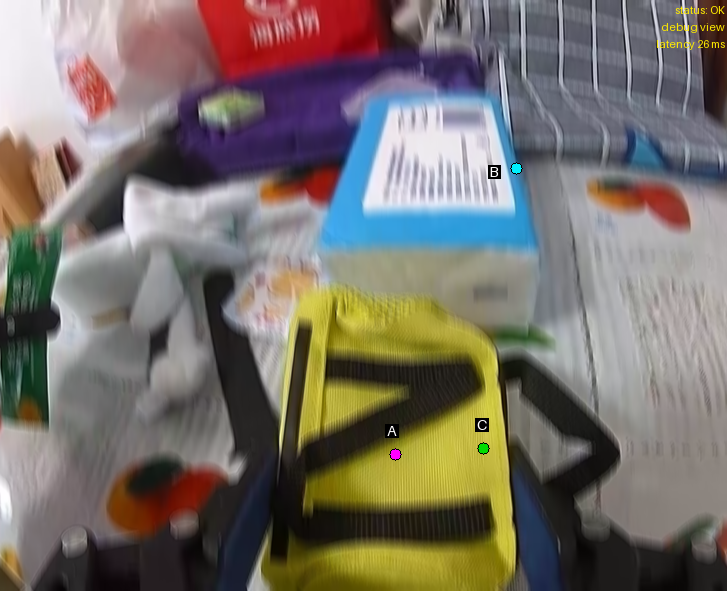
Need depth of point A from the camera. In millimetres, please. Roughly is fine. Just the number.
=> 105
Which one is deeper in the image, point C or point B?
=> point B
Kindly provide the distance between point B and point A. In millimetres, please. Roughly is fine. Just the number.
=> 142
